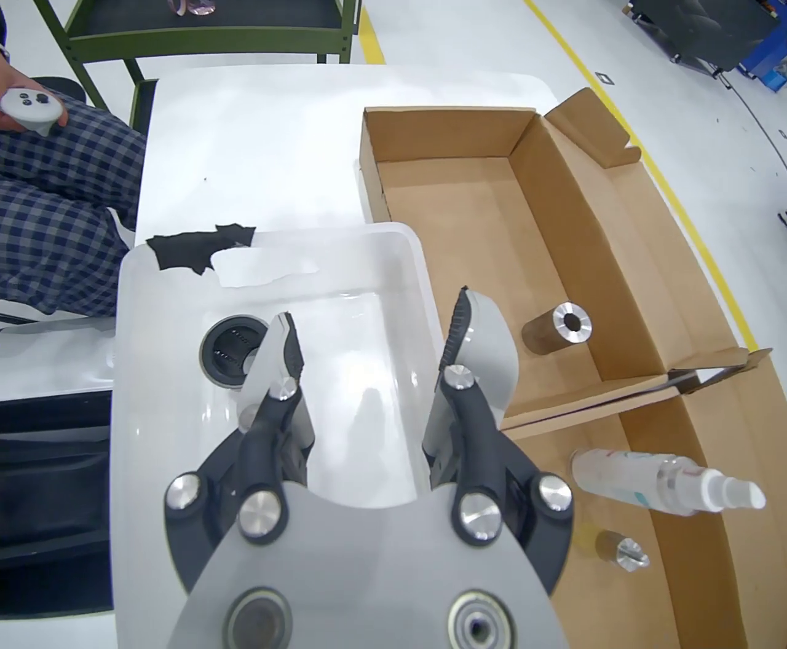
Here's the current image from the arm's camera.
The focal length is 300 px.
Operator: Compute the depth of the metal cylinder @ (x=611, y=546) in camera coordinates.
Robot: 21.3 cm
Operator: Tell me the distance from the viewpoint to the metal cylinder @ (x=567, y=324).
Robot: 27.1 cm
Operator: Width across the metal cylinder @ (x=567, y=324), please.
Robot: 3.7 cm
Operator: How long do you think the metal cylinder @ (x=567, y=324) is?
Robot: 6.4 cm
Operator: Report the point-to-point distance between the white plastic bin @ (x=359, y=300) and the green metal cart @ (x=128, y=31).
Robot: 85.3 cm
